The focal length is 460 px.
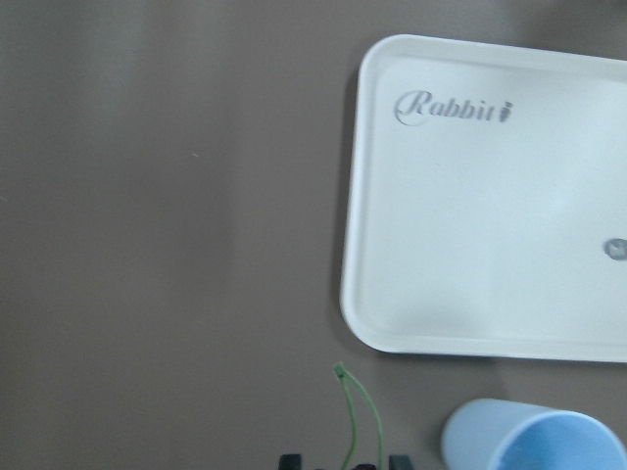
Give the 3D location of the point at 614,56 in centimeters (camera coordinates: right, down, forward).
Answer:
(23.6, -14.3, 35.6)

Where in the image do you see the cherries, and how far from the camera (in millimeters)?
[354, 423], 295 millimeters

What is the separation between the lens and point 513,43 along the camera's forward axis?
348 mm

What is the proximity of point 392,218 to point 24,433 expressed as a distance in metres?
0.267

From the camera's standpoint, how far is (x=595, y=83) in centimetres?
34.9

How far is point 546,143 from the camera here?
33.7cm

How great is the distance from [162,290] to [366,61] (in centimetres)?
21.0

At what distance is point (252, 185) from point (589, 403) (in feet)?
0.907

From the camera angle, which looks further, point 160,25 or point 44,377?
point 160,25

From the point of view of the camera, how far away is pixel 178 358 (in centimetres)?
28.9

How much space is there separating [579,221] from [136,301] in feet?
1.028

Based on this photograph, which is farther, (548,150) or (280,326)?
(548,150)

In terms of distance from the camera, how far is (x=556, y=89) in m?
0.345

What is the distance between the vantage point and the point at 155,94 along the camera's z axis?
31.3 cm

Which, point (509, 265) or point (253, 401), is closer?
point (253, 401)

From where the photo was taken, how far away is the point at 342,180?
1.041ft

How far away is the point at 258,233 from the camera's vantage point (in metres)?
0.306

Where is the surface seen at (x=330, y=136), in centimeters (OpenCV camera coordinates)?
(1.2, -7.1, 32.1)
